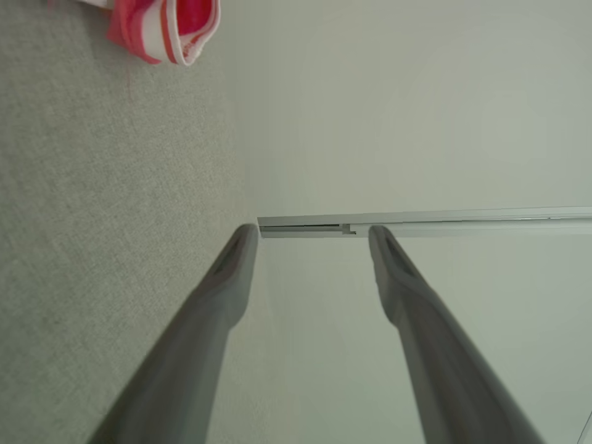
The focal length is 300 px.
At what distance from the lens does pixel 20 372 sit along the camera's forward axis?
0.418ft

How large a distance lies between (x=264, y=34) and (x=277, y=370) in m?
0.624

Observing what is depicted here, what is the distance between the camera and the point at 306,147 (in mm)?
693

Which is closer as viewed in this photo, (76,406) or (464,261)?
(76,406)

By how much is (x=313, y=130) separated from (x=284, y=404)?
1.750 ft

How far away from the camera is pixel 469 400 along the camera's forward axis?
2.08 inches

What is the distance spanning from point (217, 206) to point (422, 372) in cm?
26.4

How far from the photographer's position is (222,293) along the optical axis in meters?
0.078

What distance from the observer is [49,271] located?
0.463ft

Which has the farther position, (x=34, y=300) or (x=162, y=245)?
(x=162, y=245)

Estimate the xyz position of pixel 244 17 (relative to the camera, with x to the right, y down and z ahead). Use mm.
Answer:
(-105, -414, 599)

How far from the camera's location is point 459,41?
53.5cm

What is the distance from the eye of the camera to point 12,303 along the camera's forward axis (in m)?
0.126

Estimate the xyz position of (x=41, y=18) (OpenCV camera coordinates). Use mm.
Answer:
(-116, -92, 136)

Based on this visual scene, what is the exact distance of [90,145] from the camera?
0.534 ft

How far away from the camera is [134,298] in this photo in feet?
0.622

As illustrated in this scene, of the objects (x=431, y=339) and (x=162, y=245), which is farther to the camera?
(x=162, y=245)

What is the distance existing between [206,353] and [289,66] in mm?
661

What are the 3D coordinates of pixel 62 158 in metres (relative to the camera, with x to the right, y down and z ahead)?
(-0.111, -0.030, 0.148)

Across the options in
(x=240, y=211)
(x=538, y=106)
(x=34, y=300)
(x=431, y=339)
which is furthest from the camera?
(x=538, y=106)

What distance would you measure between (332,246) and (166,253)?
612mm

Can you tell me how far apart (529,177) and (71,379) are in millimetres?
755

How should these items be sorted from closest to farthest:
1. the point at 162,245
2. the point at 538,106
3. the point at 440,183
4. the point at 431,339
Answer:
the point at 431,339
the point at 162,245
the point at 538,106
the point at 440,183
